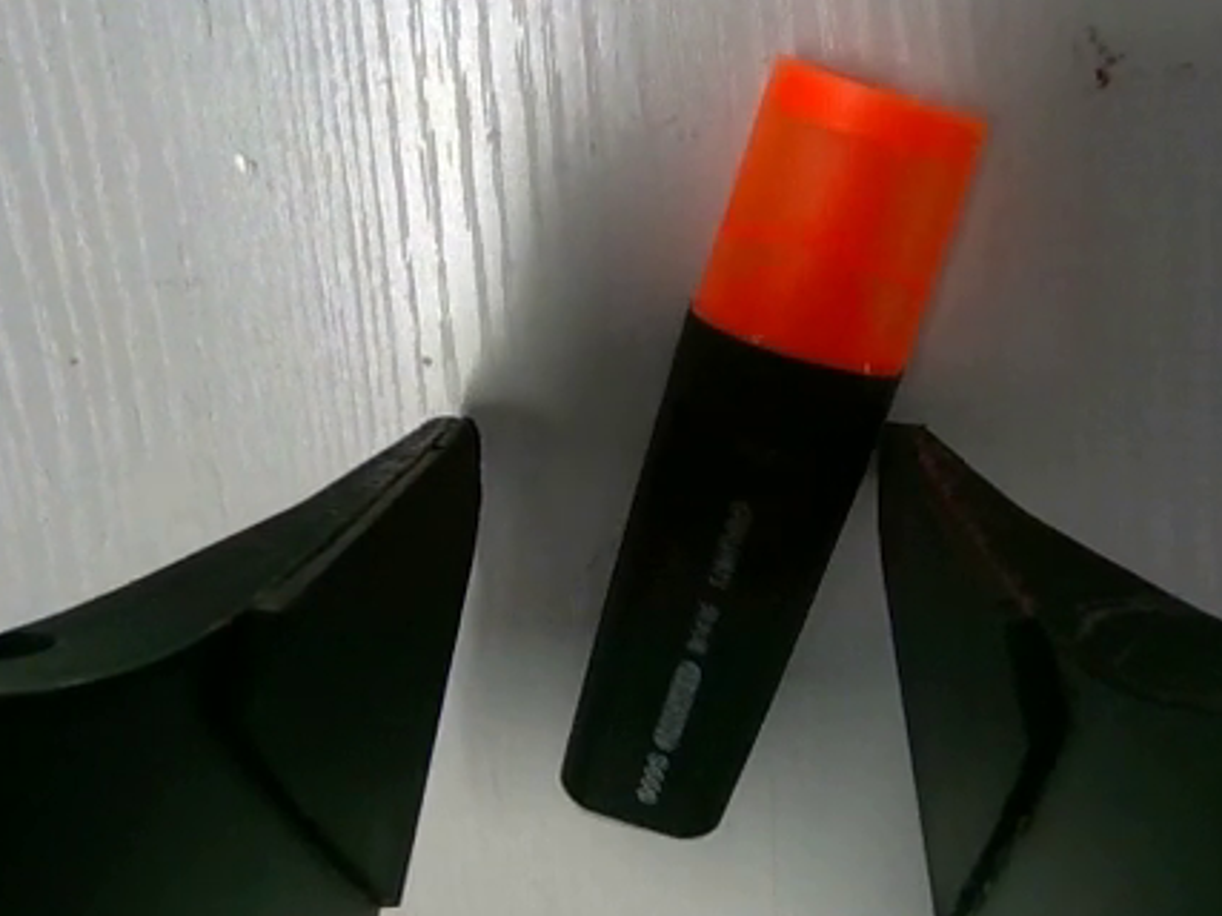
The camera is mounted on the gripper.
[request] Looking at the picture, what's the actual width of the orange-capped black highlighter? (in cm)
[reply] 2.6
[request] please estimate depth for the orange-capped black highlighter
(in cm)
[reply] 12.9
